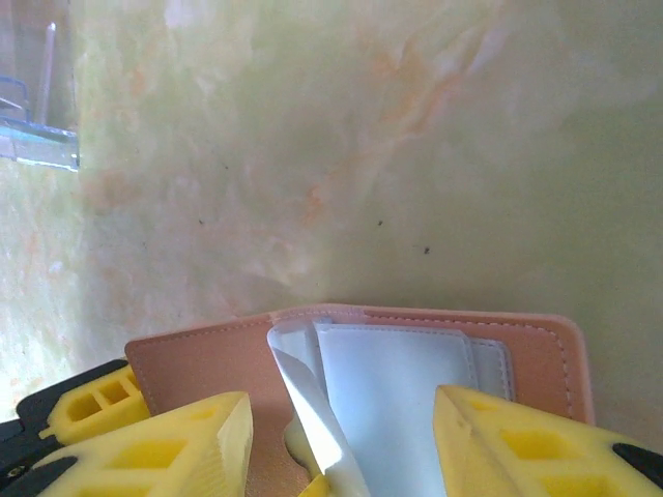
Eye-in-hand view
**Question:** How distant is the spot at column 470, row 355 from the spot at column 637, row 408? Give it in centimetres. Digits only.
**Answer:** 3.7

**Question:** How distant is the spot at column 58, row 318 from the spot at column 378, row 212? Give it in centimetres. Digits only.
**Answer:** 29.6

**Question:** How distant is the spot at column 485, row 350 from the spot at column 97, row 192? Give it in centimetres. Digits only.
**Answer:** 22.9

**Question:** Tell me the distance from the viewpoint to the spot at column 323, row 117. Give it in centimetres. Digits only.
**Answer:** 13.1

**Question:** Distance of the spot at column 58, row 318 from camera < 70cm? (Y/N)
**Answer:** Y

